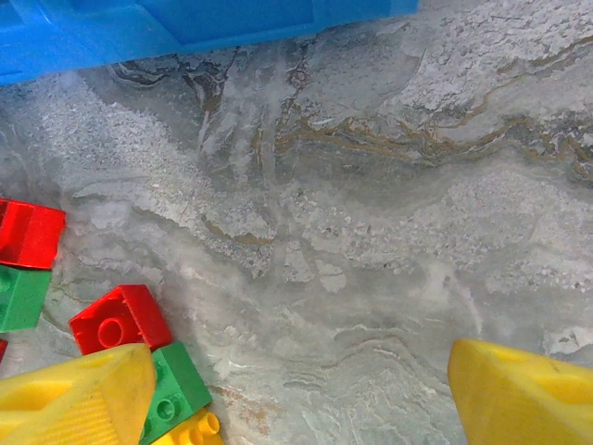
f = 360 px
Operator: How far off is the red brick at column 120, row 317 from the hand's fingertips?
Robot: 106 millimetres
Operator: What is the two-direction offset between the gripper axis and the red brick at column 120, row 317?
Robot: 80 millimetres left, 36 millimetres down
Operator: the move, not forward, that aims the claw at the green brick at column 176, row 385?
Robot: 53 millimetres left, 57 millimetres down
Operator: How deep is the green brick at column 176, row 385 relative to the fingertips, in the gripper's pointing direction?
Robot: 41 millimetres
